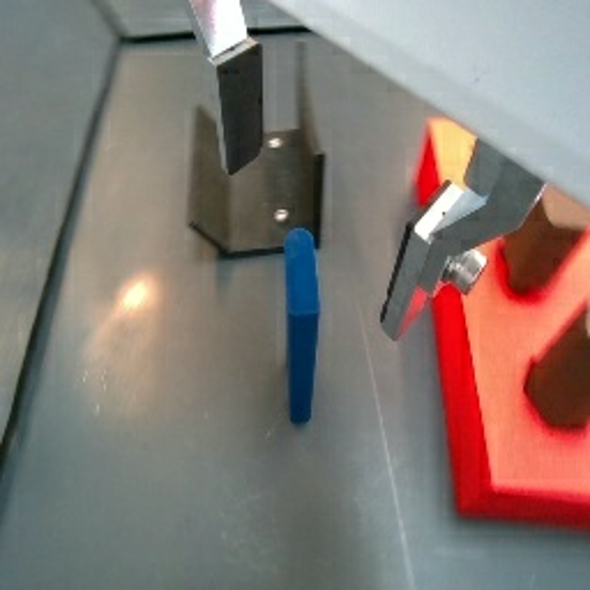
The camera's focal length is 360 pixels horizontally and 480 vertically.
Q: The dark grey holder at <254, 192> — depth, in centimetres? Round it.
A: 33
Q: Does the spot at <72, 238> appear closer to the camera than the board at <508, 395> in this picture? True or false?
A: false
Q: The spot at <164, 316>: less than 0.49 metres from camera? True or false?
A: true
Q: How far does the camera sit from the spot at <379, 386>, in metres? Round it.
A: 0.26
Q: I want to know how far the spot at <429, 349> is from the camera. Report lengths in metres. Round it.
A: 0.27
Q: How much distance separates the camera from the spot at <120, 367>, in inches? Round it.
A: 10
